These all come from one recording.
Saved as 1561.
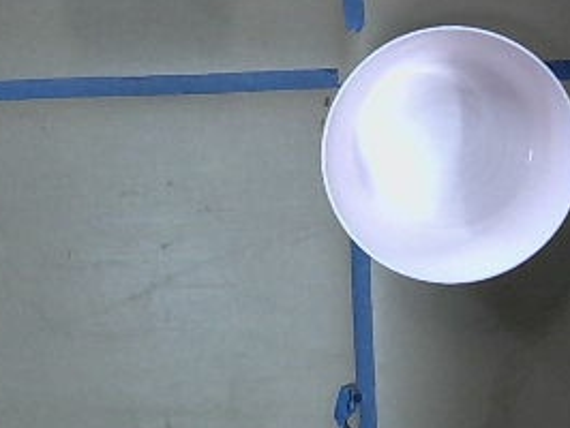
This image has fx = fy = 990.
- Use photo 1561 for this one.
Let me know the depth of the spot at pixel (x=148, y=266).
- 52.4 cm
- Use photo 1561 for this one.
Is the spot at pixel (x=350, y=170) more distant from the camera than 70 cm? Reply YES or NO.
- NO
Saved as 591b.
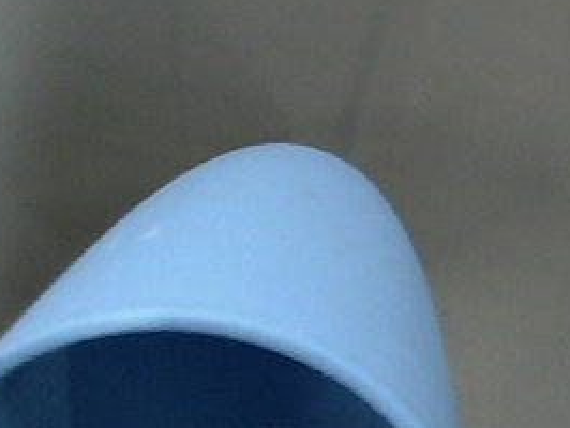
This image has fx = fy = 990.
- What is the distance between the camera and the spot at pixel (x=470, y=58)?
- 24.8 cm
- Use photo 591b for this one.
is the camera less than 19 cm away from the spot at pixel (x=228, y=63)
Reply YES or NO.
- NO
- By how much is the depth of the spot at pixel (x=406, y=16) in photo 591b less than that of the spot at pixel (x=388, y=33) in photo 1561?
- 23.9 cm
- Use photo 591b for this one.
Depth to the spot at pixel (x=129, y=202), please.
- 25.4 cm
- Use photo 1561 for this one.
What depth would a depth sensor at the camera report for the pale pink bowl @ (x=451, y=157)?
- 49.0 cm
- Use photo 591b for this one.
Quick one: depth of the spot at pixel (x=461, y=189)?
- 25.5 cm
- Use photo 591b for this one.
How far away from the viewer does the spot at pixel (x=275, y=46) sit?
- 24.6 cm
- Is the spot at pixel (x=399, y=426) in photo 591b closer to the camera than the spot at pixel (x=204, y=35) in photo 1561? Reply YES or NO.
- YES
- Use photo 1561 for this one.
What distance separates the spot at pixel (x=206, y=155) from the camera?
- 50.9 cm
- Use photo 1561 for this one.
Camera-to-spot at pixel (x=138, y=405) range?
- 54.1 cm
